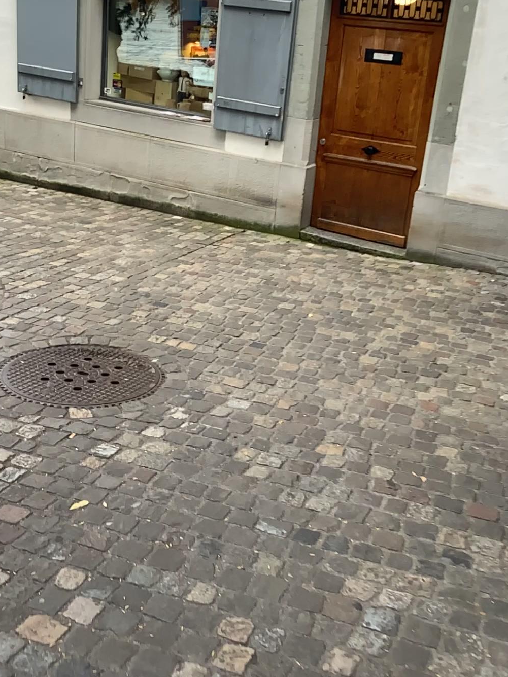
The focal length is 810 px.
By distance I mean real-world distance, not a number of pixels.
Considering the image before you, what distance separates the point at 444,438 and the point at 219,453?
0.94 metres

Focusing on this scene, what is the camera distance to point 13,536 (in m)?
2.43

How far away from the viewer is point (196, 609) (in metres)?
2.19

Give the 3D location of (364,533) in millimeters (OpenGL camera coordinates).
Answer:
(349, -612, -2614)

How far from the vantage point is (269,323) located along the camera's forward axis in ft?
14.8

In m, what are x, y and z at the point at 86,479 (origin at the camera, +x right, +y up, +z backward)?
(-0.56, -0.47, -2.79)

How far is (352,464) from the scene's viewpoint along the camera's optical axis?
10.0ft

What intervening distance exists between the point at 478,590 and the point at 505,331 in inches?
105

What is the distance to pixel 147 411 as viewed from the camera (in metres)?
3.36

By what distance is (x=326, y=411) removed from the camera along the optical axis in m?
3.50

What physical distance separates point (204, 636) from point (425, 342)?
2674 millimetres

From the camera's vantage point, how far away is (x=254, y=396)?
360cm

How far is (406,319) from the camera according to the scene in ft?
15.7

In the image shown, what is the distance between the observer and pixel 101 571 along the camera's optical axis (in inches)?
91.3

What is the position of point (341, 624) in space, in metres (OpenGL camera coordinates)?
(0.23, -0.74, -2.18)

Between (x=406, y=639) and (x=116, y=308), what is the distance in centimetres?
282
